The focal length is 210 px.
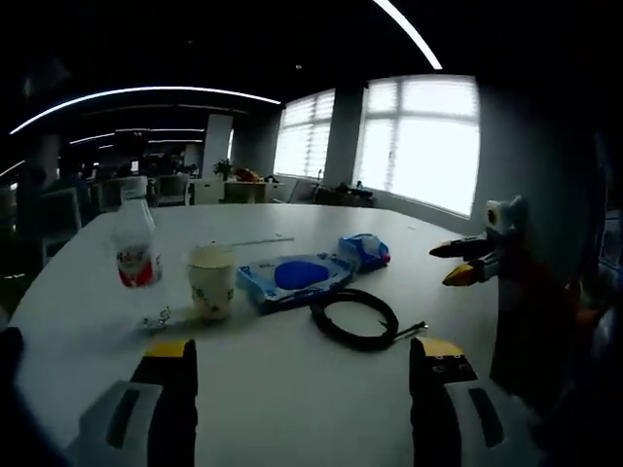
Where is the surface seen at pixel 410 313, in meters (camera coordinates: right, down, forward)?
(0.177, 0.118, 0.318)

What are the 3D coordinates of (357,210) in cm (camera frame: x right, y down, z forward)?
(35.8, -26.5, 149.1)

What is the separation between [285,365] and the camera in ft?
0.65

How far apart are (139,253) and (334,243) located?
537 mm

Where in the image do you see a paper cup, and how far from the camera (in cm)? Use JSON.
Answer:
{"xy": [211, 281], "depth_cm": 21.1}

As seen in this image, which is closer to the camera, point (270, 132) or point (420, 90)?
point (420, 90)

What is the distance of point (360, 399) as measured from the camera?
0.530 ft

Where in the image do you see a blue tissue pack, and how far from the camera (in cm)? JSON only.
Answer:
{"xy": [365, 251], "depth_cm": 46.3}

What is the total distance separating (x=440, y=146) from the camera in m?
1.80

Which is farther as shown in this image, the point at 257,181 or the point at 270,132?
the point at 270,132

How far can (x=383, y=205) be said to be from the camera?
252.5cm

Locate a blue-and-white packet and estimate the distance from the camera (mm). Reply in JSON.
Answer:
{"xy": [297, 277], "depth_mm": 352}

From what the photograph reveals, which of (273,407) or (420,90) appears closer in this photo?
(273,407)

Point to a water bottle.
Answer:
[134,248]

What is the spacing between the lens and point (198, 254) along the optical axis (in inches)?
9.03

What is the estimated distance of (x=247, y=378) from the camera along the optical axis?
0.559 ft

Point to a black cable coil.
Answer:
(355, 317)

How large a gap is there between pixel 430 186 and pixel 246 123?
5840mm

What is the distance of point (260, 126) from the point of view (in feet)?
17.41

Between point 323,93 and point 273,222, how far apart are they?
13.619 ft

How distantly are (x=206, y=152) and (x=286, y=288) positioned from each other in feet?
20.70

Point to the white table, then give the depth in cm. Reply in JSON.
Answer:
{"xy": [292, 389], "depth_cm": 16.8}

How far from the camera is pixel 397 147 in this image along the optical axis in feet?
7.59
